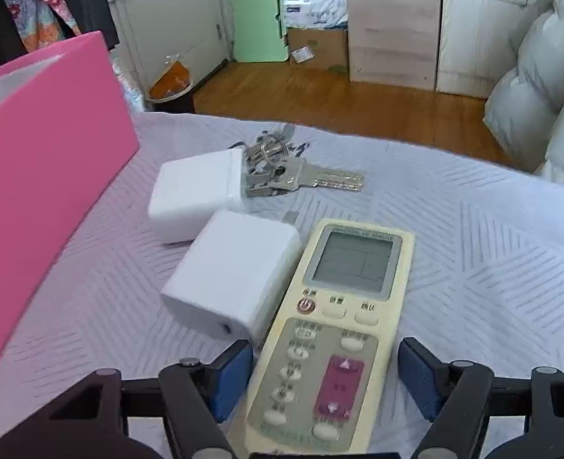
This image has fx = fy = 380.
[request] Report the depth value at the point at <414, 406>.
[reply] Roughly 13.6 cm.
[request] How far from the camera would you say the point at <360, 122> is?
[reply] Roughly 160.8 cm.
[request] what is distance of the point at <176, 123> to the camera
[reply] Roughly 31.4 cm.
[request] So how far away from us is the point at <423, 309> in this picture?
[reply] Roughly 16.7 cm.
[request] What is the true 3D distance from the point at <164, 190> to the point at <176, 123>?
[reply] Roughly 12.5 cm.
